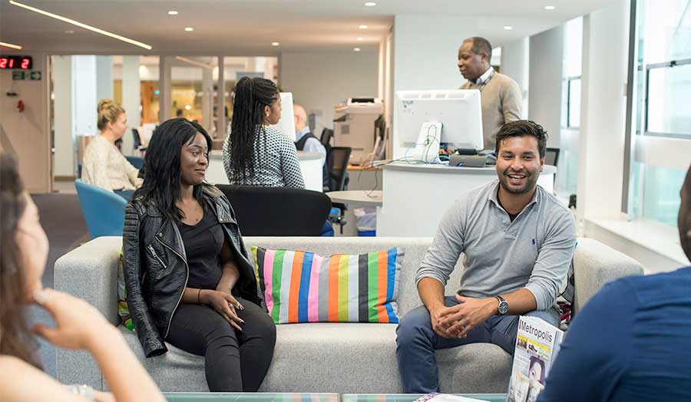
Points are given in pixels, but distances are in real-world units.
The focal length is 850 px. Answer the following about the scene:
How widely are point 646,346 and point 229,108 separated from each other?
17.4 m

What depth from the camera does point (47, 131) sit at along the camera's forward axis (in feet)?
45.4

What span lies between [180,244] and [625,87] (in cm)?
717

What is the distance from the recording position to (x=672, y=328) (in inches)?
47.5

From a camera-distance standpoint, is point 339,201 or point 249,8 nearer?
point 339,201

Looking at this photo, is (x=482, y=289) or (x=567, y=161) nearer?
(x=482, y=289)

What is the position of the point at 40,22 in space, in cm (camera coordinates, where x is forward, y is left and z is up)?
(1045, 374, 219)

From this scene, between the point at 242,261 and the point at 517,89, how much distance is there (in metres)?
2.69

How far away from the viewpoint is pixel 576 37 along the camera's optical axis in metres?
13.3

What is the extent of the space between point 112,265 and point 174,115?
13871mm

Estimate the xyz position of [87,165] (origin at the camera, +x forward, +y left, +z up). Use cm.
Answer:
(659, 200, 28)

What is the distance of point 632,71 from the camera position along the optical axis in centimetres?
866

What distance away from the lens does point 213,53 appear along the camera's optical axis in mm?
15297

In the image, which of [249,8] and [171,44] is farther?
[171,44]

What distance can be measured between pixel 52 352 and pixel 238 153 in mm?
1372

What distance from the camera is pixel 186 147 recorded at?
3199 millimetres

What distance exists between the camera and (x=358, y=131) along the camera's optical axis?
32.7ft

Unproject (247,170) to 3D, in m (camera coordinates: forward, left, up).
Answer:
(4.41, 0.51, 0.16)

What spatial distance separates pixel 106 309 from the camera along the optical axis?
10.4 ft

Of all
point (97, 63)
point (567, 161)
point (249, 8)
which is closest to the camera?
point (249, 8)

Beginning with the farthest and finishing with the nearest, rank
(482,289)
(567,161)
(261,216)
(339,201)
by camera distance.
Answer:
(567,161) → (339,201) → (261,216) → (482,289)

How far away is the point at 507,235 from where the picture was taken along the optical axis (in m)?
3.08

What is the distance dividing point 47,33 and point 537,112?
24.4ft
